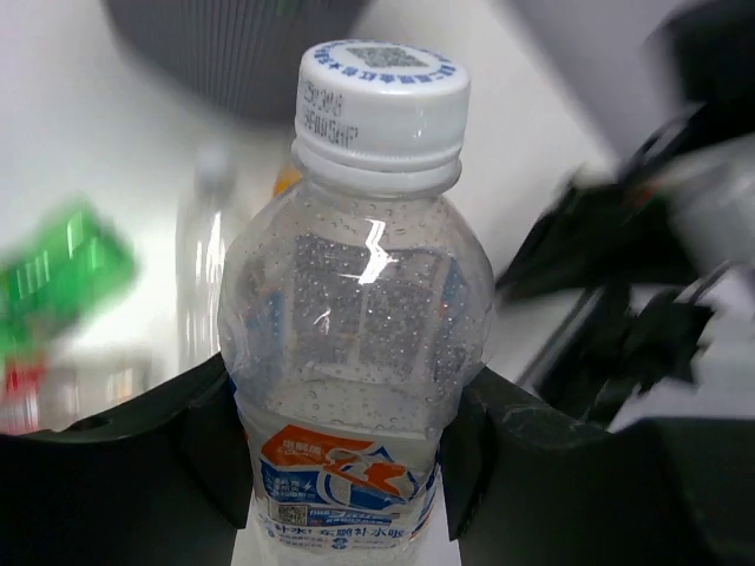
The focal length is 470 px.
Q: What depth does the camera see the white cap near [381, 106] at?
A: 3.0 in
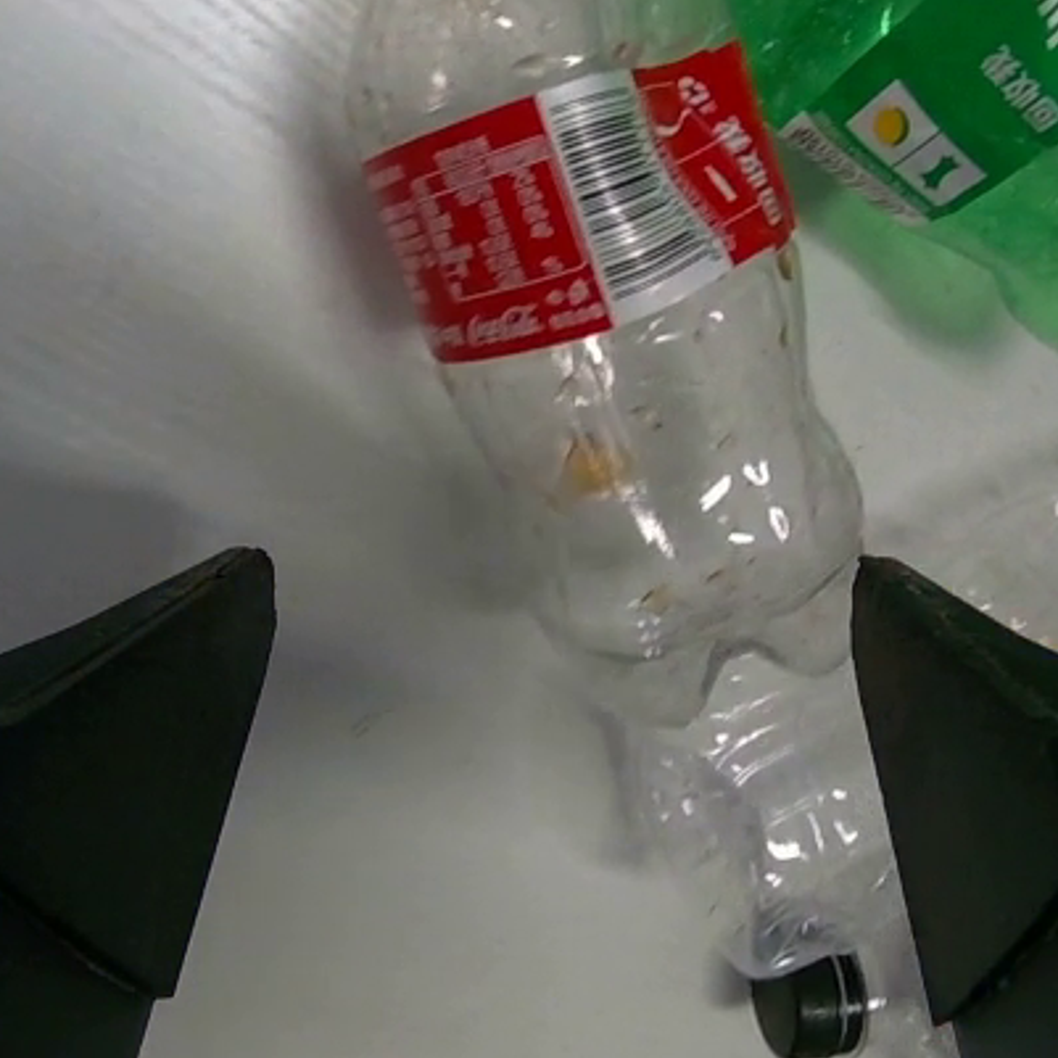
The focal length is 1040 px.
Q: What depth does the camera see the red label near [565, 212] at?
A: 5.1 in
